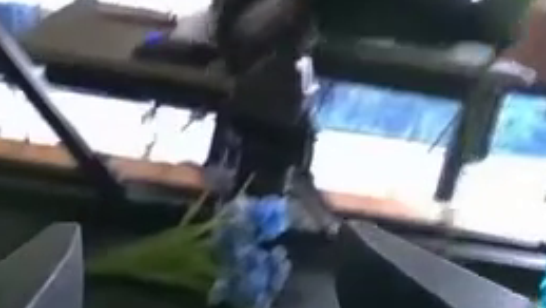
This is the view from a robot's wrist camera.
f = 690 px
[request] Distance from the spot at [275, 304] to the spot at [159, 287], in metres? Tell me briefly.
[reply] The distance separating the spot at [159, 287] and the spot at [275, 304] is roughly 0.096 m.
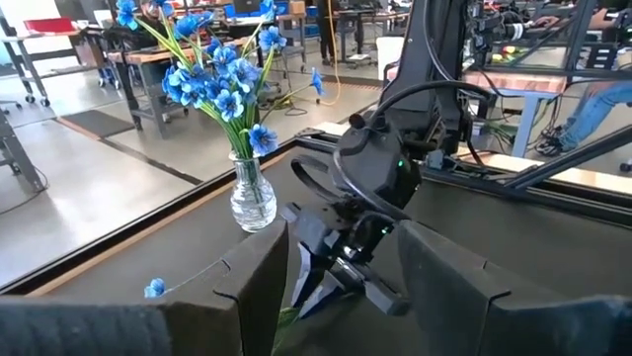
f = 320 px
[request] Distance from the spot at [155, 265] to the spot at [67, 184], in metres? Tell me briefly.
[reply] The distance separating the spot at [67, 184] and the spot at [155, 265] is roughly 3.055 m.
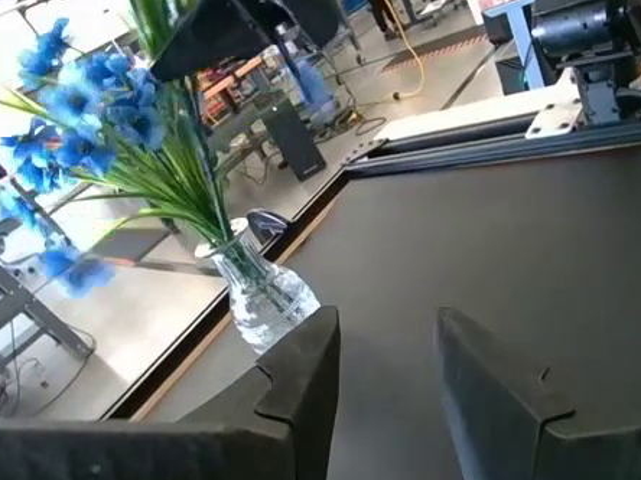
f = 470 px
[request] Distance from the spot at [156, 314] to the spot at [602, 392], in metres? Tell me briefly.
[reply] The distance separating the spot at [602, 392] and the spot at [156, 314] is roughly 3.157 m.
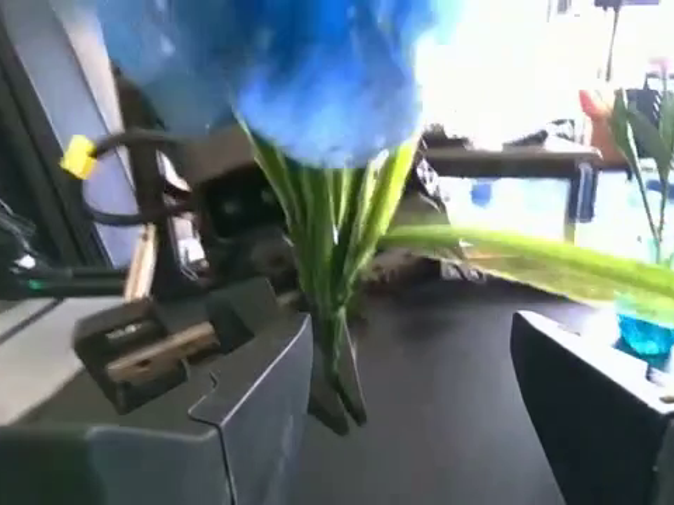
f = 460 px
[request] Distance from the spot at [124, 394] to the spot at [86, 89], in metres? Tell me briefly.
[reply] The distance separating the spot at [86, 89] and the spot at [124, 394] is roughly 3.208 m.
